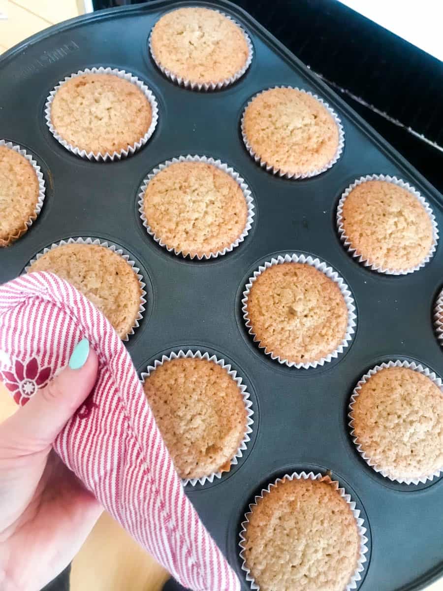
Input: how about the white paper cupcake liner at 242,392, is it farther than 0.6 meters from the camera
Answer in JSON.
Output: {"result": false}
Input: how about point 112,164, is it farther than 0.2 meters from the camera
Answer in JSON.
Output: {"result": true}
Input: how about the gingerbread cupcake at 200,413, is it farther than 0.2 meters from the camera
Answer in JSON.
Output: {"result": true}
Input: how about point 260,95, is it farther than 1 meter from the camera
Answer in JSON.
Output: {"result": false}
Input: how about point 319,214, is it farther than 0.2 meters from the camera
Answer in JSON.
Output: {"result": true}
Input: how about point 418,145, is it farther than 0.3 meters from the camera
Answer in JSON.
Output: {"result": true}
